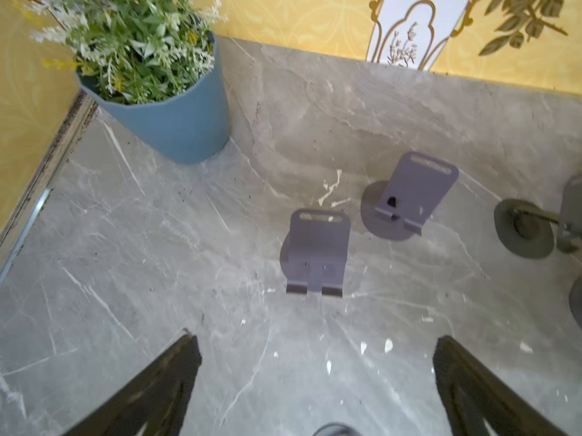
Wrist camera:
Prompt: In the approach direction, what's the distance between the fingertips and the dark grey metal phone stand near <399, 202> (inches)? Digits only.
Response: 7.5

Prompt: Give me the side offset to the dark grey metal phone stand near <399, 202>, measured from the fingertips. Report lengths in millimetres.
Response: 99 to the right

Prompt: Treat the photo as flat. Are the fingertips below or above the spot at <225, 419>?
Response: above

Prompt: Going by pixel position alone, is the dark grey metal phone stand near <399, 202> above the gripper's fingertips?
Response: yes

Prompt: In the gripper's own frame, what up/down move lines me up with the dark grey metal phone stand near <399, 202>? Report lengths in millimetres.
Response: 29 down

